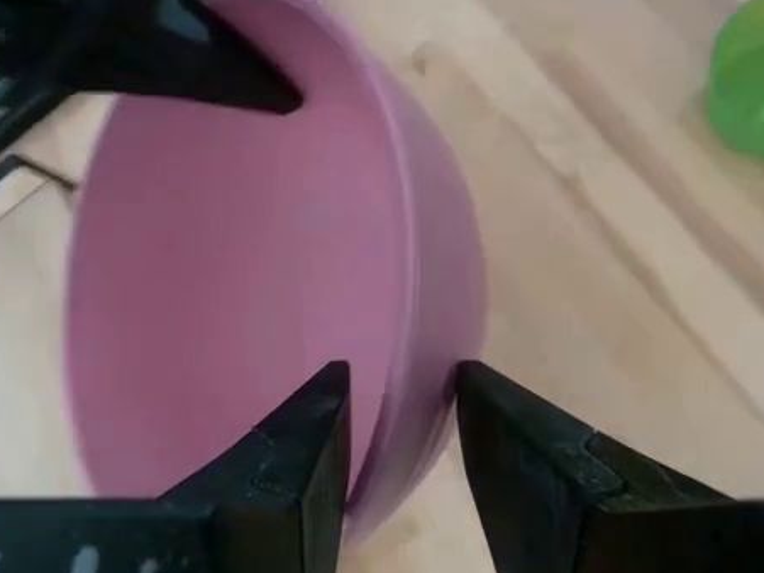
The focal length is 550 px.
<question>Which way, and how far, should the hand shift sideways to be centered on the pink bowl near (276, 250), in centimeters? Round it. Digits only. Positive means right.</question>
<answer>-4</answer>
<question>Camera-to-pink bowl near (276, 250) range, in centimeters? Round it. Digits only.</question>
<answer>20</answer>
